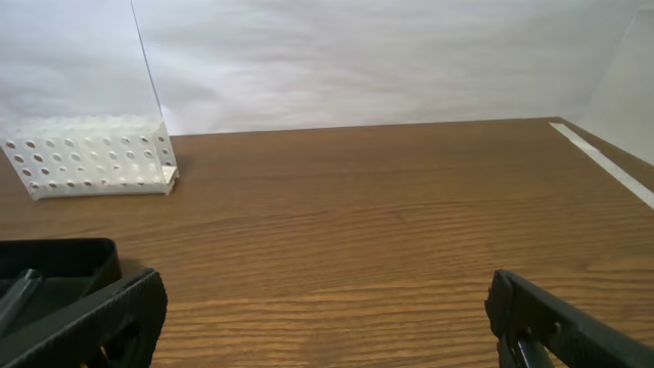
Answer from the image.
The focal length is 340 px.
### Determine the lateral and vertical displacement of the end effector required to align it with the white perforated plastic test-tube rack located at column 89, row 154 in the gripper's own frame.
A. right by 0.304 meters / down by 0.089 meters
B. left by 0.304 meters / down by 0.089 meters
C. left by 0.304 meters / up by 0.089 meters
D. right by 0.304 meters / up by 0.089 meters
B

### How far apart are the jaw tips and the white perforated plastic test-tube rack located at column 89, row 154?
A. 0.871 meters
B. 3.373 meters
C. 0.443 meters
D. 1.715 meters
C

